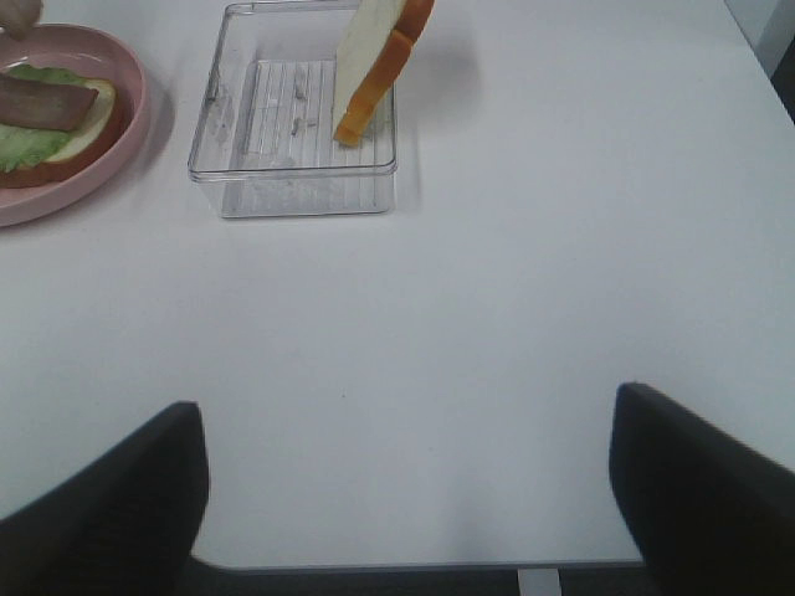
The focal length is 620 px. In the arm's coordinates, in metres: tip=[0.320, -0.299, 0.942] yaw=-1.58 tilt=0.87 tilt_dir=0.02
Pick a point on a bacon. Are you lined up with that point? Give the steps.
Bacon: at (31, 104)
Spot straight below the gripper: (401, 549)
Error right in the picture ~ -0.263 m
Error up in the picture ~ 0.297 m
Picture right, in the arm's axes = (cos(yaw), sin(yaw)) = (cos(-1.58), sin(-1.58)) = (-0.009, -1.000)
Picture up, in the arm's axes = (-sin(yaw), cos(yaw)) = (1.000, -0.009)
Move = error right * picture right + error up * picture up = -0.263 * (-0.009, -1.000) + 0.297 * (1.000, -0.009) = (0.299, 0.260) m
Goal = tip + move = (0.320, -0.299) + (0.299, 0.260) = (0.619, -0.039) m
Length of the move = sqrt(0.299**2 + 0.260**2) = 0.396 m
Lined up (within 0.02 m)? 0.396 >= 0.02, so no
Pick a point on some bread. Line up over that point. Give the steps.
Bread: at (101, 129)
Spot straight below the gripper: (401, 549)
Error right in the picture ~ -0.213 m
Error up in the picture ~ 0.280 m
Picture right, in the arm's axes = (cos(yaw), sin(yaw)) = (cos(-1.58), sin(-1.58)) = (-0.009, -1.000)
Picture up, in the arm's axes = (-sin(yaw), cos(yaw)) = (1.000, -0.009)
Move = error right * picture right + error up * picture up = -0.213 * (-0.009, -1.000) + 0.280 * (1.000, -0.009) = (0.282, 0.210) m
Goal = tip + move = (0.320, -0.299) + (0.282, 0.210) = (0.602, -0.089) m
Length of the move = sqrt(0.282**2 + 0.210**2) = 0.352 m
Lined up already (within 0.02 m)? 0.352 >= 0.02, so no
